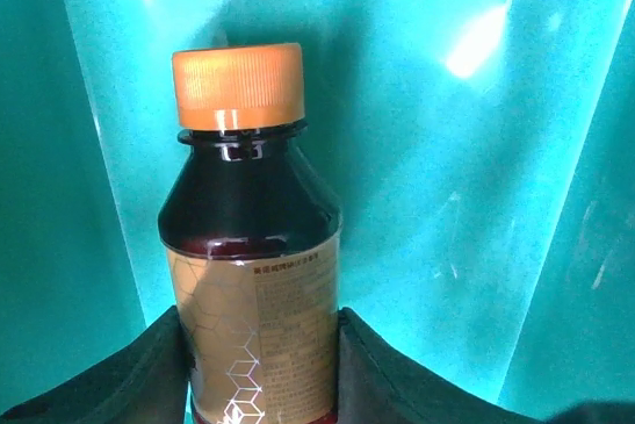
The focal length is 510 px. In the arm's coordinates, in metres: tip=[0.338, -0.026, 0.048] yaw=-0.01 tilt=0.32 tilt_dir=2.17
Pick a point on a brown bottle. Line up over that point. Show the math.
Brown bottle: at (249, 215)
Going straight down, the gripper lands at: (262, 317)
Error right in the image ~ 0.001 m
Error up in the image ~ 0.045 m
Image right, in the arm's axes = (cos(yaw), sin(yaw)) = (cos(-0.01), sin(-0.01)) = (1.000, -0.010)
Image up, in the arm's axes = (-sin(yaw), cos(yaw)) = (0.010, 1.000)
Move = error right * image right + error up * image up = 0.001 * (1.000, -0.010) + 0.045 * (0.010, 1.000) = (0.001, 0.045) m
Target = tip + move = (0.338, -0.026) + (0.001, 0.045) = (0.339, 0.019) m
Length of the move = sqrt(0.001**2 + 0.045**2) = 0.045 m
Lined up before the move (within 0.02 m)? 0.045 >= 0.02, so no
